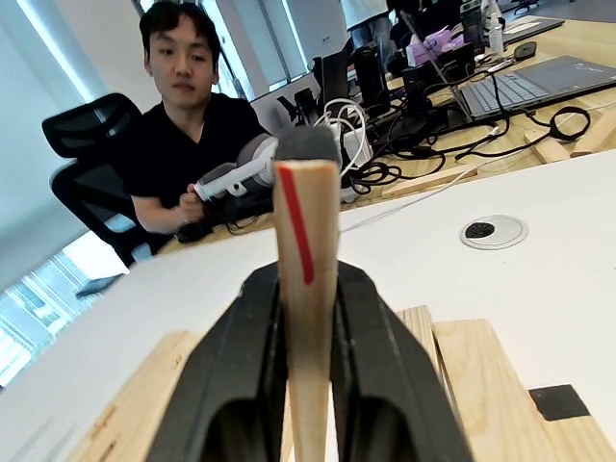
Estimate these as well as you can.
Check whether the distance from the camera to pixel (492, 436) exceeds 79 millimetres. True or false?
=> true
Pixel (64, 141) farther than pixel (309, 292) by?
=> Measured from the camera, pixel (64, 141) sits behind pixel (309, 292) by 968 millimetres.
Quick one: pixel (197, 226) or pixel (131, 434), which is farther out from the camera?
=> Looking at pixel (131, 434) and pixel (197, 226), the one further back is pixel (197, 226).
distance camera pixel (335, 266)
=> By my estimate, pixel (335, 266) is 68 millimetres from the camera.
